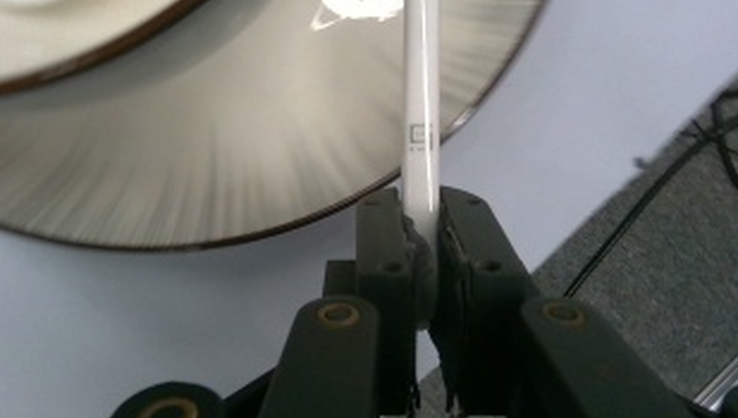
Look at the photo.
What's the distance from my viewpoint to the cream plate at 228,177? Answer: About 12.2 centimetres.
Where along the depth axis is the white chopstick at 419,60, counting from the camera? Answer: About 9.7 centimetres.
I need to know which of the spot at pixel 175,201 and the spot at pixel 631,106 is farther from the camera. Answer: The spot at pixel 631,106.
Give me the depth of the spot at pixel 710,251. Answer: About 88.6 centimetres.
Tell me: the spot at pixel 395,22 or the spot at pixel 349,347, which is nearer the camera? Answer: The spot at pixel 349,347.
